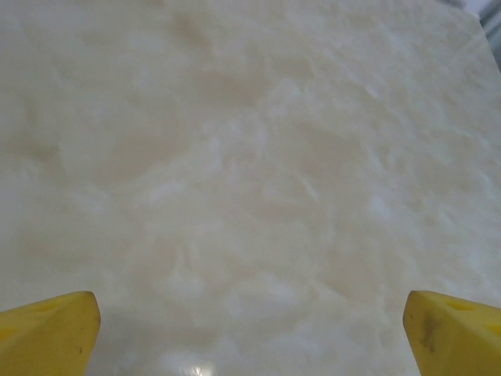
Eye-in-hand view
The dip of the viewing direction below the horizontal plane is 57 degrees.
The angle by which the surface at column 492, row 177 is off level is 0 degrees.
